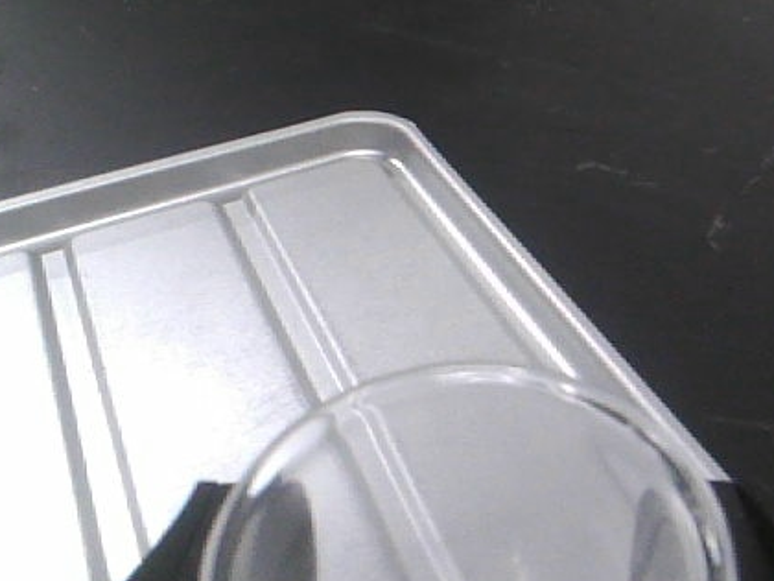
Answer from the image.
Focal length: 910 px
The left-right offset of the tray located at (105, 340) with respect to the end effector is 7.6cm to the left.
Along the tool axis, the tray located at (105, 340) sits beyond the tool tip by 7.5cm.
